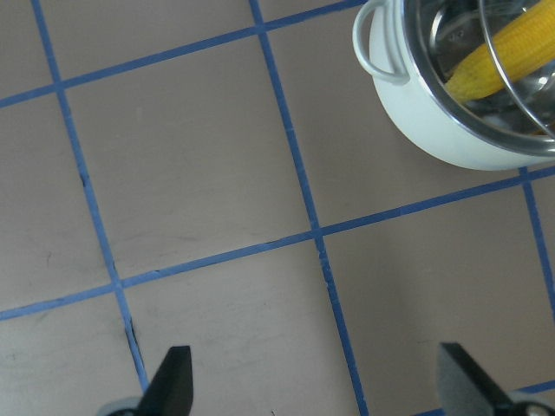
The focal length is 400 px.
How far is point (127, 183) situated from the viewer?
1.500 feet

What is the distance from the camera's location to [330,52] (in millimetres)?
445

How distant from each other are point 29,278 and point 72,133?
0.578ft

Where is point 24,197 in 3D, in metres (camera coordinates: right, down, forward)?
(-0.295, -0.012, 0.461)

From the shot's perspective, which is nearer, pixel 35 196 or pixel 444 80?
pixel 444 80

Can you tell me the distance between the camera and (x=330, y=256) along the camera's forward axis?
0.46 metres

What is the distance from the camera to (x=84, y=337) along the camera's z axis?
467mm

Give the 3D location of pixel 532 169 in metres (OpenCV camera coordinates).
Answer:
(0.280, -0.042, 0.446)

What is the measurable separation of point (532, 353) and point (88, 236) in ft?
1.72

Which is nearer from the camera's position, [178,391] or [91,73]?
[178,391]

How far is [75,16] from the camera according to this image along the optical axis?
1.475ft

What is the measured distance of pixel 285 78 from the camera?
44.7 centimetres

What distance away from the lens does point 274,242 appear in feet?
1.50

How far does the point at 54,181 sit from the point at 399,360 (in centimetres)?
44.6

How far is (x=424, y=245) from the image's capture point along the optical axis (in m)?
0.45

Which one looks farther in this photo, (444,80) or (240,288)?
(240,288)

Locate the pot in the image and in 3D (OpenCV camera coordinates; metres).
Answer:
(434, 130), at (0.137, -0.069, 0.360)

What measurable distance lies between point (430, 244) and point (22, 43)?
0.52 metres
